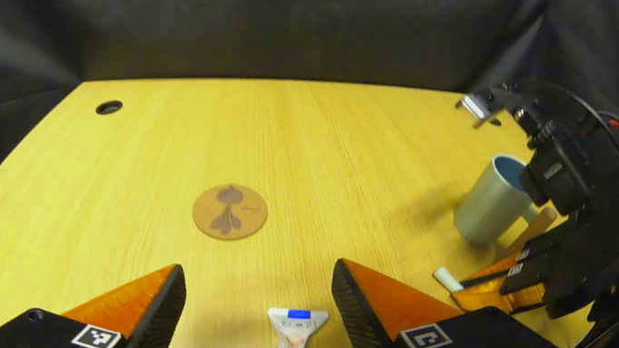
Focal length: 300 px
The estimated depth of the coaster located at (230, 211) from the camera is 309 mm.
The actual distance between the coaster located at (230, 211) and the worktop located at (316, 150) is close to 177 mm.
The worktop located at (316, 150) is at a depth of 429 mm.
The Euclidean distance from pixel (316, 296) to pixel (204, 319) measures 103 mm.
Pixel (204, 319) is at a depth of 213 mm.
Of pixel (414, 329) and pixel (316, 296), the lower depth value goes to pixel (414, 329).
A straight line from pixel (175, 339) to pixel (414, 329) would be 209 mm long.
